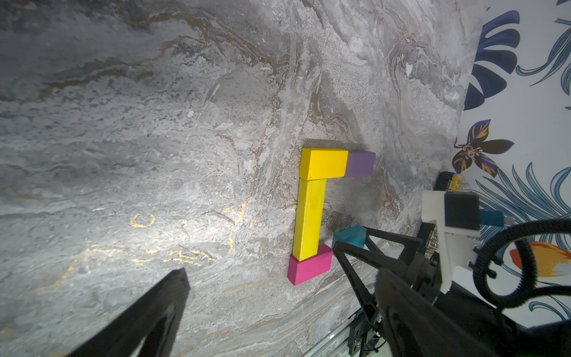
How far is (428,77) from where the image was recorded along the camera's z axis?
1.118ft

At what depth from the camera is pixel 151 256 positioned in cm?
14.9

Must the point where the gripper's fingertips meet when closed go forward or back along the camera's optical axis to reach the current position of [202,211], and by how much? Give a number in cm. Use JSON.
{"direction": "forward", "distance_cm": 6.9}

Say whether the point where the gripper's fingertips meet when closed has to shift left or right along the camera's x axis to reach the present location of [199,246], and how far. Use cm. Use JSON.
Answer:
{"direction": "left", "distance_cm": 6.9}

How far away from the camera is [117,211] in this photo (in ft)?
0.431

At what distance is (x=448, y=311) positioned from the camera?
205mm

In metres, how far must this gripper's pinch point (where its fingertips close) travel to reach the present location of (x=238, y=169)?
0.101

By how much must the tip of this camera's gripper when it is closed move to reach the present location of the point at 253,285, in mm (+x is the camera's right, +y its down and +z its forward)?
(-30, 65, 117)

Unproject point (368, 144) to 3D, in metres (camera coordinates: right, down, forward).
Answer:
(0.122, -0.033, 0.279)

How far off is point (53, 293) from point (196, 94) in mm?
146

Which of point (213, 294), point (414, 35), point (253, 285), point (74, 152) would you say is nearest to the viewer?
point (74, 152)

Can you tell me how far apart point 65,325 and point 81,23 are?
171 mm

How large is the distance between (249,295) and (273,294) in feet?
0.110

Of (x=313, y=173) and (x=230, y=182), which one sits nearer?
(x=230, y=182)

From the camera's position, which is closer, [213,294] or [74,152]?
[74,152]

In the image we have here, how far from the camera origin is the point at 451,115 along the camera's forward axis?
43.6 cm

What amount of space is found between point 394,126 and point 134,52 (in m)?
0.326

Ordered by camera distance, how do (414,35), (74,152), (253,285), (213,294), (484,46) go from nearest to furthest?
(74,152)
(213,294)
(253,285)
(414,35)
(484,46)

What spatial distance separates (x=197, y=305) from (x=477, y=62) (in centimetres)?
74.4

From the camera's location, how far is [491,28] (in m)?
0.472

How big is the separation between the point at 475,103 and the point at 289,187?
1.951ft

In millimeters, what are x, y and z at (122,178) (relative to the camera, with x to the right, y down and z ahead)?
(-102, 6, 129)

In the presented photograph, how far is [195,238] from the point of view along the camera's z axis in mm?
166

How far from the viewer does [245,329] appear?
0.219 metres

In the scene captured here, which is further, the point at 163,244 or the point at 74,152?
the point at 163,244

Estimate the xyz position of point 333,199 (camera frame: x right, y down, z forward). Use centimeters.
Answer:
(6.8, 3.6, 26.0)

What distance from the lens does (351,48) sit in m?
0.222
